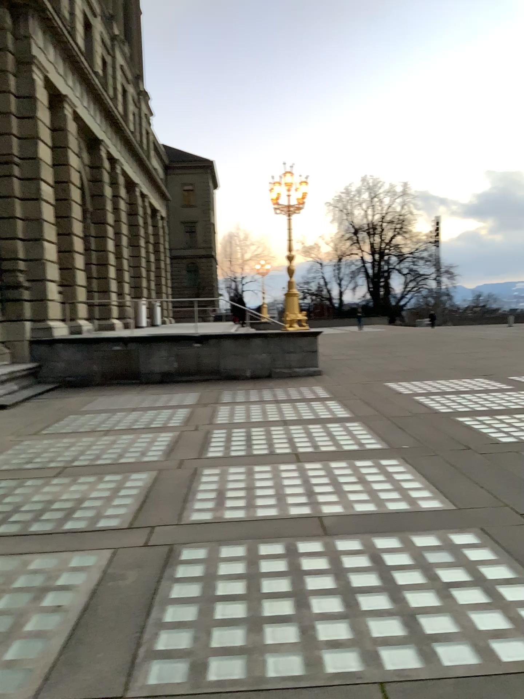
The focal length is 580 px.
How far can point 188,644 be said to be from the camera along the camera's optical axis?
2906 mm

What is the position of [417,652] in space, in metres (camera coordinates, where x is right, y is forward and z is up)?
(0.74, 2.75, -1.46)

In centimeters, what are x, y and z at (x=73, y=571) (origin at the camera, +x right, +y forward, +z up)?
(-122, 379, -149)

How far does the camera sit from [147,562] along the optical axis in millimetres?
3875

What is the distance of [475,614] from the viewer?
10.1 feet

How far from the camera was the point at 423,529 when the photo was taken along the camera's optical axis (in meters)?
4.21

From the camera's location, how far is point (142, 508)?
16.2 ft

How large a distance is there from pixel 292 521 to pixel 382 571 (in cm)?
103

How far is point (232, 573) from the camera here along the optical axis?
3.63m

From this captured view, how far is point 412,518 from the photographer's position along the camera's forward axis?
4418mm

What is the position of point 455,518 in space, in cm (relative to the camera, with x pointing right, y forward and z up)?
(146, 438, -133)

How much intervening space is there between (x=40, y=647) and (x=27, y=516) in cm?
217

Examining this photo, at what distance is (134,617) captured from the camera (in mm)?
3182

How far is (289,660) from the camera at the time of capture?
2.71m
